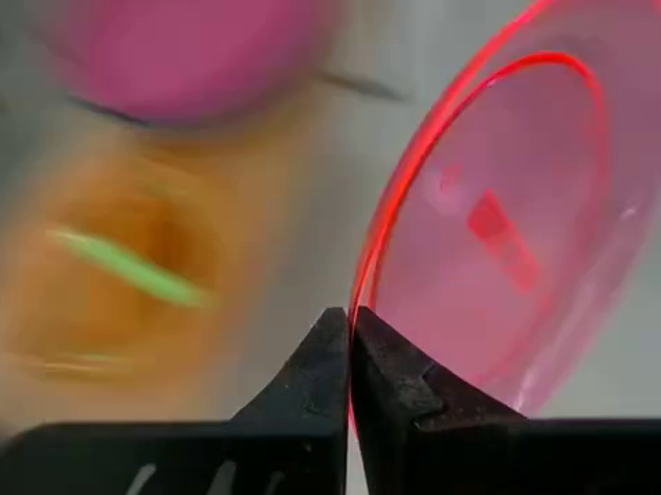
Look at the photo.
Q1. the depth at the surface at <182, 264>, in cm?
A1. 25.7

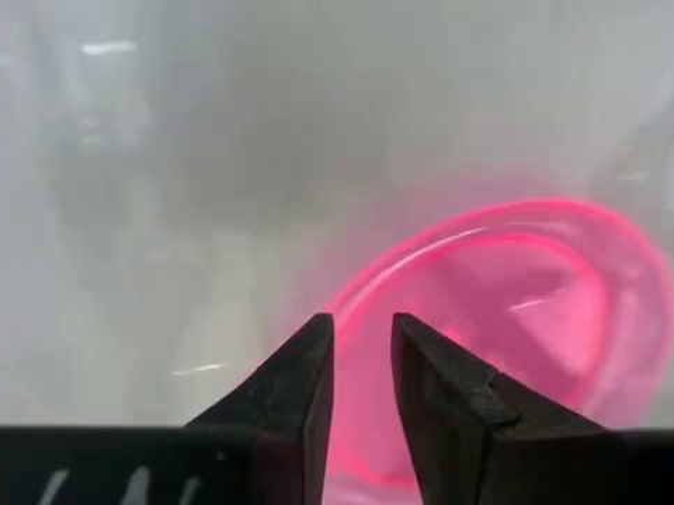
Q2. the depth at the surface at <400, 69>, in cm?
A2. 12.0

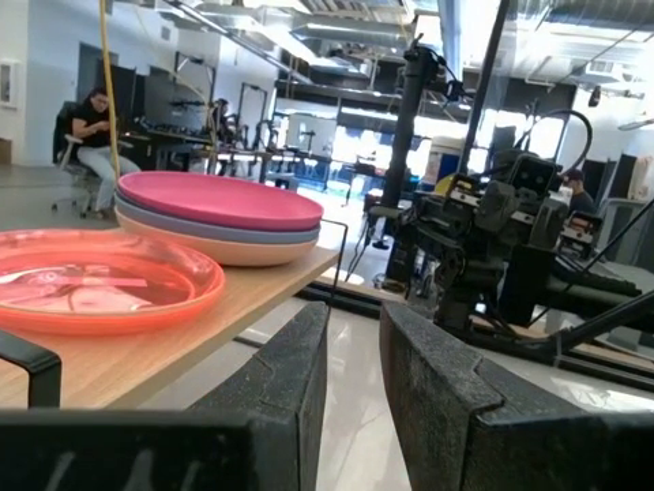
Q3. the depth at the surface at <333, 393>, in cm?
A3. 49.1

